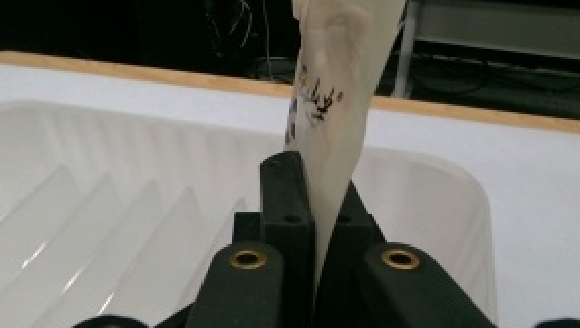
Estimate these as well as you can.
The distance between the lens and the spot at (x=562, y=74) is 191 centimetres.
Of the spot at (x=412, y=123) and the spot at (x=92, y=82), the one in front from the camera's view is the spot at (x=412, y=123).
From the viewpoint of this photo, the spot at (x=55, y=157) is 22 centimetres away.
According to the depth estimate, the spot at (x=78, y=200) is 22 centimetres from the camera.
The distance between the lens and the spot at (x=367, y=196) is 19 centimetres.
